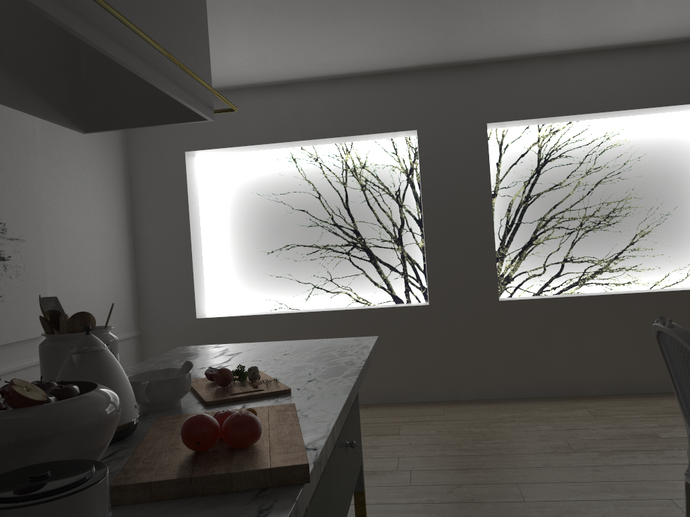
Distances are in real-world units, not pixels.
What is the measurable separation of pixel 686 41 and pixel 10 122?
426 centimetres

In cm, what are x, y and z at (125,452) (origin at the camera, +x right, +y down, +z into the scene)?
(-41, 37, 112)

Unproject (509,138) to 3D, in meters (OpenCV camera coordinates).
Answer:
(1.26, -0.93, 4.60)

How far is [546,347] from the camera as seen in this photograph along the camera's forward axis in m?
4.19

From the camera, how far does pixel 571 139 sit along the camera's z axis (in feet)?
14.9

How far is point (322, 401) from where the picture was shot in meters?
1.42

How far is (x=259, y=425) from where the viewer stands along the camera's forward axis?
101 centimetres

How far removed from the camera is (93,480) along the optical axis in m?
0.72

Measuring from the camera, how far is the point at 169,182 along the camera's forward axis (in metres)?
4.52

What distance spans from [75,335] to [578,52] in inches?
154

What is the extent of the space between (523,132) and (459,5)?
1.62 metres

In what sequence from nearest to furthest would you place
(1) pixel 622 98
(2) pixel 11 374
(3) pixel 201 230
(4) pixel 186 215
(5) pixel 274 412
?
(5) pixel 274 412 < (2) pixel 11 374 < (1) pixel 622 98 < (4) pixel 186 215 < (3) pixel 201 230

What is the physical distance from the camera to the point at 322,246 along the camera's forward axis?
4789 millimetres

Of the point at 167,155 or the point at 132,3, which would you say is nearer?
the point at 132,3

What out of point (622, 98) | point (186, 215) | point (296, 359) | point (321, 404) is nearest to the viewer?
point (321, 404)

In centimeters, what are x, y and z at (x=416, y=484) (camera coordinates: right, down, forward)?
(33, 104, 275)

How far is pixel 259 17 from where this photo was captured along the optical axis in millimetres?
3187

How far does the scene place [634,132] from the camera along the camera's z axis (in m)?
4.49

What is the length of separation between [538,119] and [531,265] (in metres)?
1.10

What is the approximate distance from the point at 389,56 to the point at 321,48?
1.64 feet

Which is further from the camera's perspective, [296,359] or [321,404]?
[296,359]

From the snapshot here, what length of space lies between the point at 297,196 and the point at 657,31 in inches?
108

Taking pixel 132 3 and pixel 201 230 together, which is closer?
pixel 132 3
